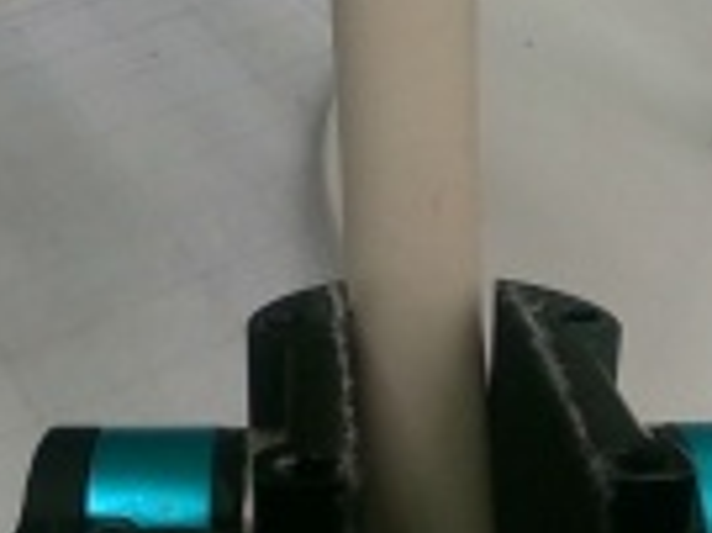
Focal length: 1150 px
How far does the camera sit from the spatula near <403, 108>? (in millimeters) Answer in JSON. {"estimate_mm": 92}
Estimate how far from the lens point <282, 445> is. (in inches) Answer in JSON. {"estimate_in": 3.1}
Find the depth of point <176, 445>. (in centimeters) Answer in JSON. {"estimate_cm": 8.0}
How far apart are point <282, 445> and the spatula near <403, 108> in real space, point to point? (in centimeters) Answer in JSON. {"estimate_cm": 2.9}
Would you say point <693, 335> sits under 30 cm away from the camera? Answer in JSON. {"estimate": true}
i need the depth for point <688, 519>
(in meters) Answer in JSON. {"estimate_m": 0.075}
